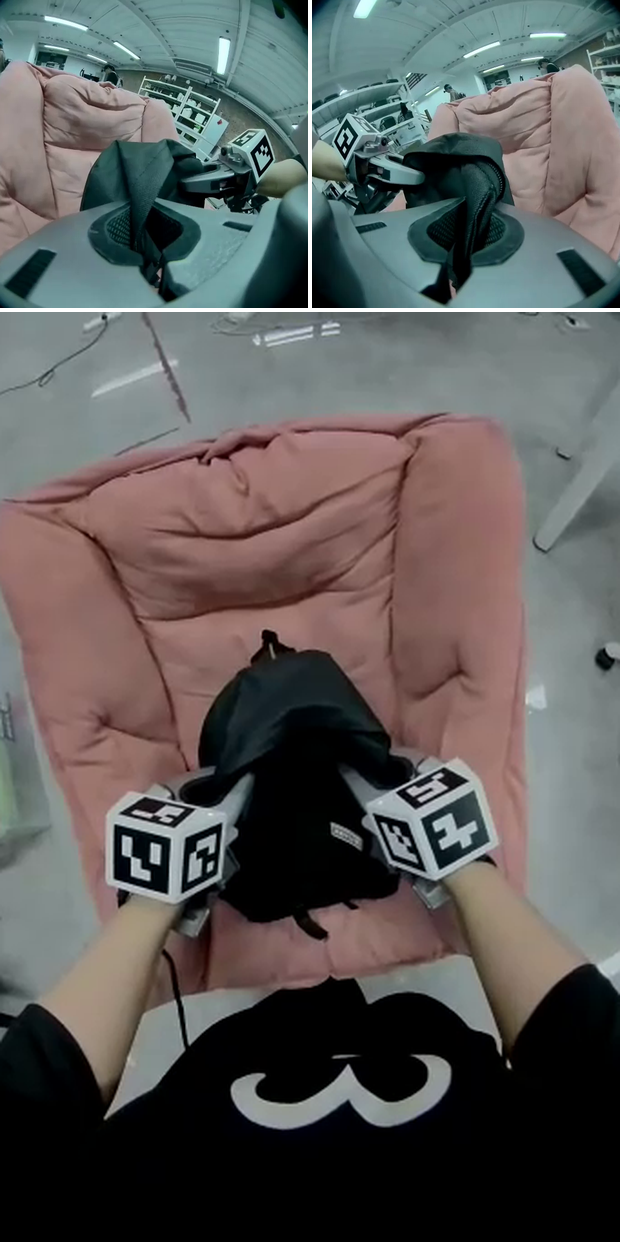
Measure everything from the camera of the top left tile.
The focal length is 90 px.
1. farther from camera: the surface at (x=65, y=188) than the surface at (x=165, y=105)? Answer yes or no.
no
2. Give the depth of the surface at (x=66, y=161) relative to the camera. No need to be exact.
0.18 metres
3. Compute the depth of the surface at (x=94, y=105) in camera coordinates. No need to be exact.
0.21 metres
4. What distance is the surface at (x=109, y=125) from the camera at? No need to be exact.
0.26 metres
5. Estimate how far from the lens the surface at (x=70, y=142) is. No need to be exact.
0.19 metres
6. does the camera sit more than 8 metres from the surface at (x=151, y=96)
Answer yes or no.
no
7. How much distance lies between the surface at (x=70, y=142) and the surface at (x=109, y=125), point to point? No need to be exact.
0.13 metres
